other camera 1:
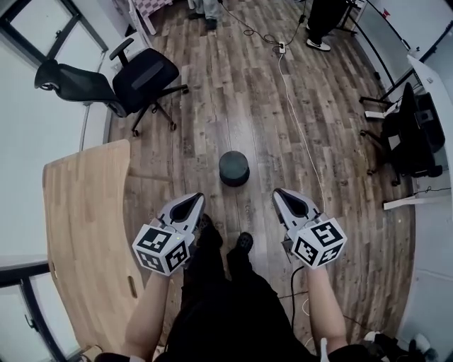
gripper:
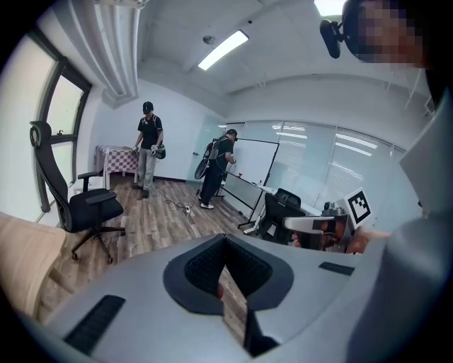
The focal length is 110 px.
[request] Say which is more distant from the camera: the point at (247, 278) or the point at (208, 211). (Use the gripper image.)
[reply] The point at (208, 211).
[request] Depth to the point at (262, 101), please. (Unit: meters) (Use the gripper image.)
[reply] ~2.3m.
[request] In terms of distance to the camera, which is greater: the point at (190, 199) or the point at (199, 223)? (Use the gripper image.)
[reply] The point at (190, 199).
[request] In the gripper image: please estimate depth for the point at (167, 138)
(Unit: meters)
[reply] ~2.6m.
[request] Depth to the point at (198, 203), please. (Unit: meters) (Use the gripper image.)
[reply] ~2.4m.
